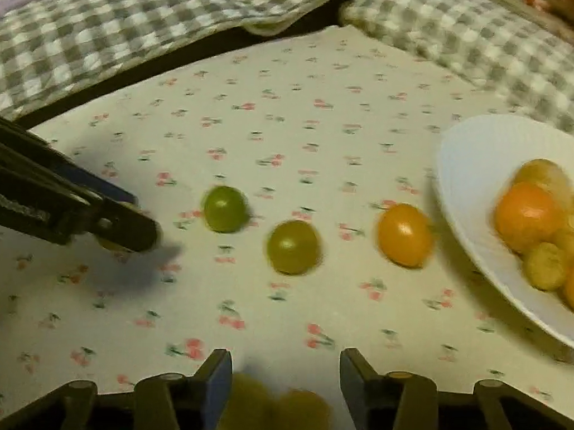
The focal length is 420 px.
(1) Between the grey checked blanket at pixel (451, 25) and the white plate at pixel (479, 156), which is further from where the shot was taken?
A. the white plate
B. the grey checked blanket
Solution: B
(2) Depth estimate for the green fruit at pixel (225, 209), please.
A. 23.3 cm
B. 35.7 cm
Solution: A
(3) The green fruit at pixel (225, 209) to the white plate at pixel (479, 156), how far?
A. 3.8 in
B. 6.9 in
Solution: B
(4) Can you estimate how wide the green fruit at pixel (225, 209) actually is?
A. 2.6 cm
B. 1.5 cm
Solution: A
